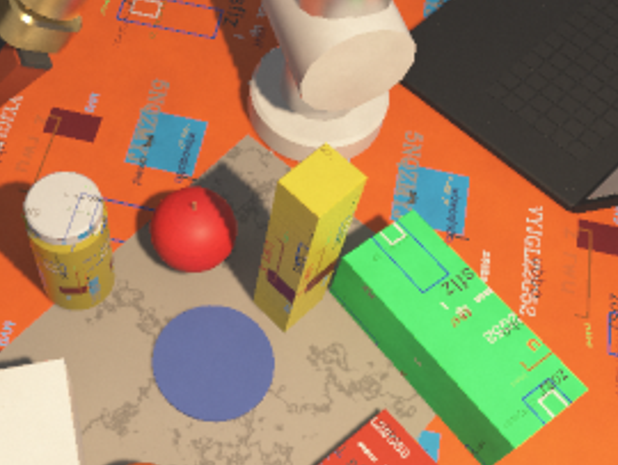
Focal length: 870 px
* **range the spot at (165, 250) to the spot at (486, 40) (inches):** 16.3
* **depth reading for the box at (305, 234) (inches):** 23.7
* **the spot at (525, 150) vs the spot at (458, 385) nearer camera:** spot at (458, 385)
